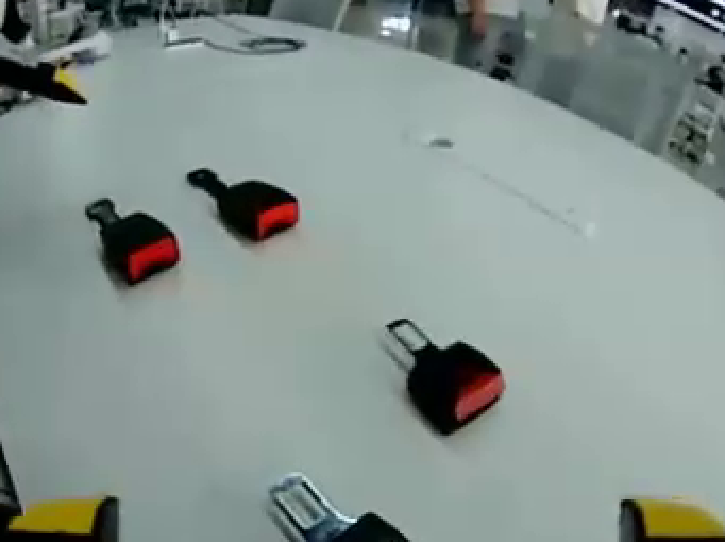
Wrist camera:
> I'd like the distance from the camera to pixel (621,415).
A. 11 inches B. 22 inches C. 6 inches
A
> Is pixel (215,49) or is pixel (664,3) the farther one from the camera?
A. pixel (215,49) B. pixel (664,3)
B
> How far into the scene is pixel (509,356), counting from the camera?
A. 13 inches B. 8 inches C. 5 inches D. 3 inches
A
